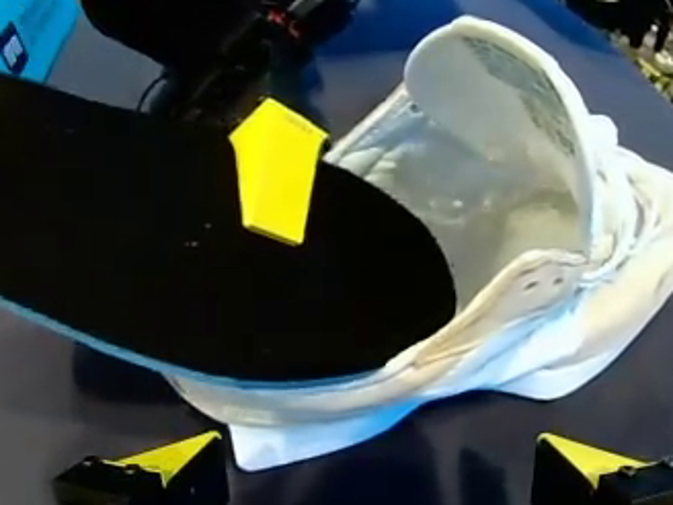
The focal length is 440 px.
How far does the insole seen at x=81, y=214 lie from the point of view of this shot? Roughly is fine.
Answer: 9 cm.
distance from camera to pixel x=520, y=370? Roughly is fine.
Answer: I'd estimate 15 cm.
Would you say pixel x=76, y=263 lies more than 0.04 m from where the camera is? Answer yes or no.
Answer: yes
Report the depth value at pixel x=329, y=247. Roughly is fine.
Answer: I'd say 14 cm.
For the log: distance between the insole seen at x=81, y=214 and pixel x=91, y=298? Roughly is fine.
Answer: 2 cm
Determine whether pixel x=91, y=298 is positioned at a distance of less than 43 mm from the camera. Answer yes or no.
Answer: no
